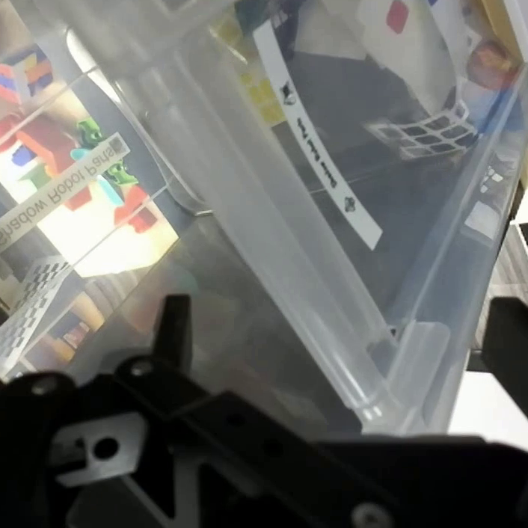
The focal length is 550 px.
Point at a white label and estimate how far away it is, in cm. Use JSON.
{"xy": [362, 222], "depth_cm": 22.0}
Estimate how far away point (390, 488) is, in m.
0.085
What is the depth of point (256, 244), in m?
0.146
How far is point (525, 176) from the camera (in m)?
0.444
